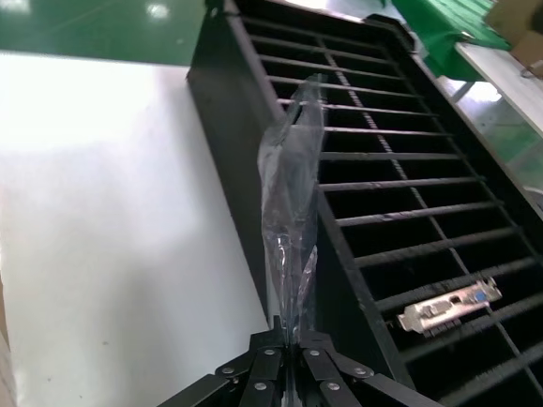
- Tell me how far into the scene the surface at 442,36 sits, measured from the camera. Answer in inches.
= 53.9
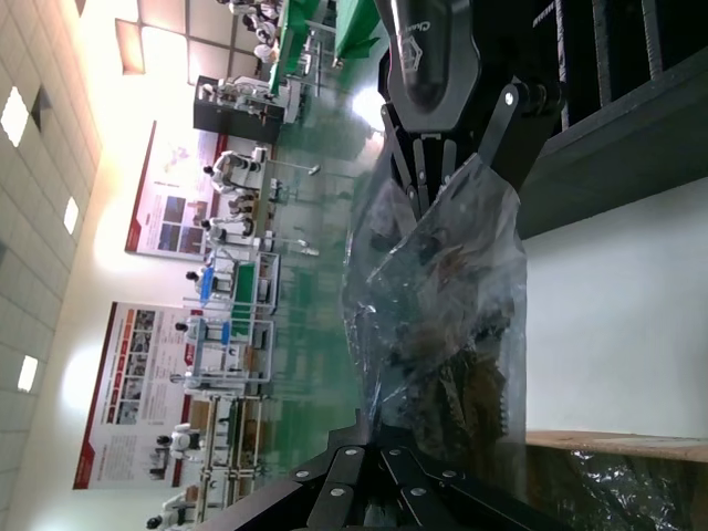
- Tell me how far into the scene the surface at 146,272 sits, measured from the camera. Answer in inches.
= 294.8
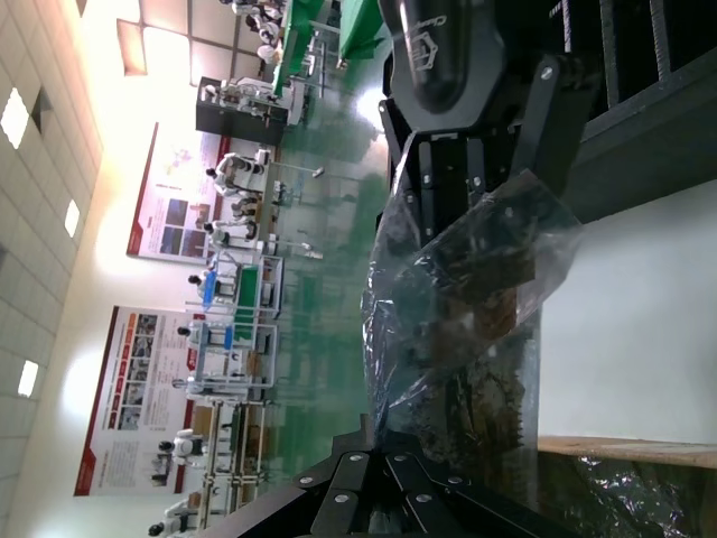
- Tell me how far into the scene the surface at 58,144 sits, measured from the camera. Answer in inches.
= 238.7
